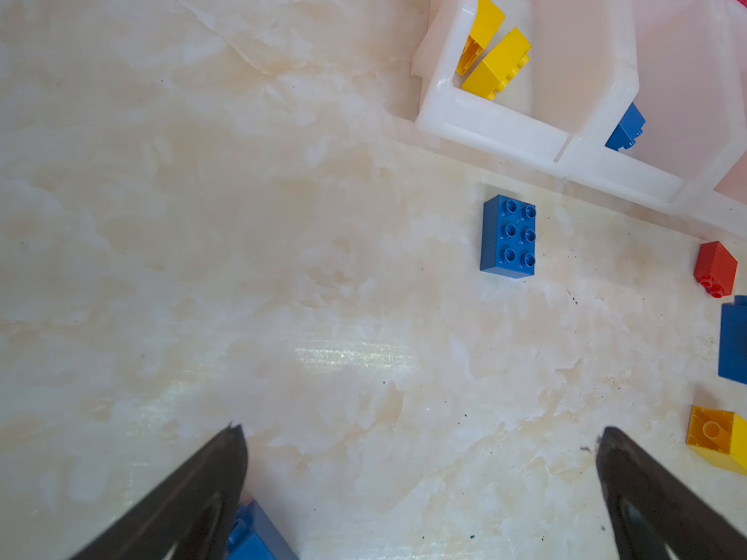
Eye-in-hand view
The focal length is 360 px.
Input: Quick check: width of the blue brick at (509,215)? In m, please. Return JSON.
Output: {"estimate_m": 0.037}
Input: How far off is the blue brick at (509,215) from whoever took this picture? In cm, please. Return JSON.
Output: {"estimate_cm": 24.9}
